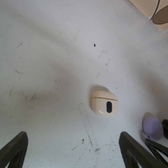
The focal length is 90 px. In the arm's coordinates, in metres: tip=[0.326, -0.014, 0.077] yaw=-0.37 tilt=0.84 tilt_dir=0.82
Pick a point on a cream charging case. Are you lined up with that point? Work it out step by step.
Cream charging case: at (104, 103)
Going straight down, the gripper lands at: (57, 129)
Error right in the picture ~ 0.078 m
Error up in the picture ~ 0.038 m
Picture right, in the arm's axes = (cos(yaw), sin(yaw)) = (cos(-0.37), sin(-0.37)) = (0.932, -0.362)
Picture up, in the arm's axes = (-sin(yaw), cos(yaw)) = (0.362, 0.932)
Move = error right * picture right + error up * picture up = 0.078 * (0.932, -0.362) + 0.038 * (0.362, 0.932) = (0.086, 0.007) m
Goal = tip + move = (0.326, -0.014) + (0.086, 0.007) = (0.412, -0.007) m
Distance to move = sqrt(0.086**2 + 0.007**2) = 0.086 m
Lined up (within 0.02 m)? 0.086 >= 0.02, so no
